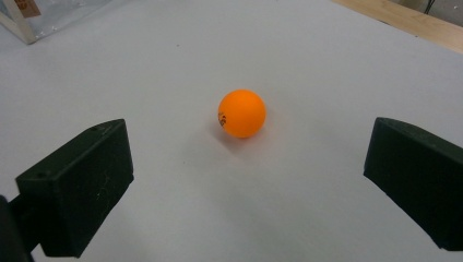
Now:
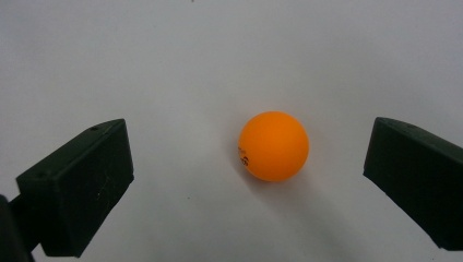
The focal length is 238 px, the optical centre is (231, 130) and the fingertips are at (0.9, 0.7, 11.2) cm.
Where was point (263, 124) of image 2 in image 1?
[234, 95]
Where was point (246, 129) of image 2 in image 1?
[223, 101]
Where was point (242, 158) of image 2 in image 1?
[221, 119]
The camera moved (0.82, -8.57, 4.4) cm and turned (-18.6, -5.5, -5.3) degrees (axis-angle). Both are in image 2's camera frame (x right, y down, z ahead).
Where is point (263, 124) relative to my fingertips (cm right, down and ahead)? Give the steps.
Same point in image 1: (234, 95)
Lens distortion: small
With the camera's turn undone = (234, 95) rotated by (18.6, 5.5, 5.3) degrees = (266, 10)
Parallax in y = 10 - 124 = -114 px
Pixels from centre = 10 - 130 = -120 px
Depth = (focal length * move down - pixels from centre * move ahead) / parallax = (238 * (-8.57) - (-120) * 4.4) / (-114) = (-2039.66 - (-528)) / (-114) = -1511.66 / (-114) = 13.3 cm
Right of the camera = (x - centre x) * depth / focal length = (263 - 231) * 13.3 / 238 = 1.8 cm
Down from the camera = (y - centre y) * depth / focal length = (124 - 130) * 13.3 / 238 = -0.3 cm
Offset = (right, down, depth) - fingertips = (1.8, -0.3, 13.3) - (0.9, 0.7, 11.2) = (0.9, -1.0, 2.1) cm
Between the fingers? no
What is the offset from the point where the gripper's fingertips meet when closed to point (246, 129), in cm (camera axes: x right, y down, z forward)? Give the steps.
Same point in image 1: (223, 101)
Lens distortion: small
With the camera's turn undone = (223, 101) rotated by (18.6, 5.5, 5.3) degrees = (253, 17)
Parallax in y = 17 - 129 = -112 px
Pixels from centre = 17 - 130 = -113 px
Depth = (focal length * move down - pixels from centre * move ahead) / parallax = (238 * (-8.57) - (-113) * 4.4) / (-112) = (-2039.66 - (-497.2)) / (-112) = -1542.46 / (-112) = 13.8 cm
Right of the camera = (x - centre x) * depth / focal length = (246 - 231) * 13.8 / 238 = 0.9 cm
Down from the camera = (y - centre y) * depth / focal length = (129 - 130) * 13.8 / 238 = -0.1 cm
Offset = (right, down, depth) - fingertips = (0.9, -0.1, 13.8) - (0.9, 0.7, 11.2) = (0.0, -0.8, 2.6) cm
Between the fingers? no
